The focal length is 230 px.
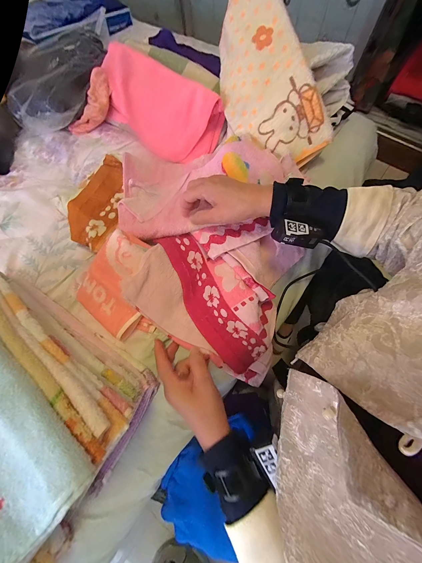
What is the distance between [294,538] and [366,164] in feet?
2.064

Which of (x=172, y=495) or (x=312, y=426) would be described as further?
(x=172, y=495)

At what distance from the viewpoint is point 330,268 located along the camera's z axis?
0.508 metres

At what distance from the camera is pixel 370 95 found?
3.327ft

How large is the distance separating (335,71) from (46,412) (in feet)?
2.189

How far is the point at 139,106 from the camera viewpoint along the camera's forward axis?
49.7cm

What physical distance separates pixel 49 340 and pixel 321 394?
30.4cm

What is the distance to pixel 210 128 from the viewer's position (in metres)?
0.486

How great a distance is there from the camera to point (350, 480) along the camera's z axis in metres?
0.140

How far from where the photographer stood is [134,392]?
0.998ft

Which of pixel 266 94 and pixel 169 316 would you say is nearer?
pixel 169 316

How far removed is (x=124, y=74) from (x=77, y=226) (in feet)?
1.219

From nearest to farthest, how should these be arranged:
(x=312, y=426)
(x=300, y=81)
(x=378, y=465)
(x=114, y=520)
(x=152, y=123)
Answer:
(x=378, y=465) → (x=312, y=426) → (x=114, y=520) → (x=300, y=81) → (x=152, y=123)

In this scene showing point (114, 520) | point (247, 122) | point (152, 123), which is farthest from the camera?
point (152, 123)

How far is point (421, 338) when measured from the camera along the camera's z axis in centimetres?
19.8

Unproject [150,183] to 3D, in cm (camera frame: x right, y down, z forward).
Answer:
(-11.7, -19.0, 45.0)

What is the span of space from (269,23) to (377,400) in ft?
1.869

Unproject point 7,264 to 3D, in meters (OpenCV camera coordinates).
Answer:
(-0.378, -0.031, 0.430)

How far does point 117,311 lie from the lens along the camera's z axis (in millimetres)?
367

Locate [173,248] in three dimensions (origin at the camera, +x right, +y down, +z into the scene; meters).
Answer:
(-0.065, -0.056, 0.395)

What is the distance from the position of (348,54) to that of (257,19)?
168 mm

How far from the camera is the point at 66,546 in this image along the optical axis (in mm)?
305

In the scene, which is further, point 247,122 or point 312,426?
point 247,122
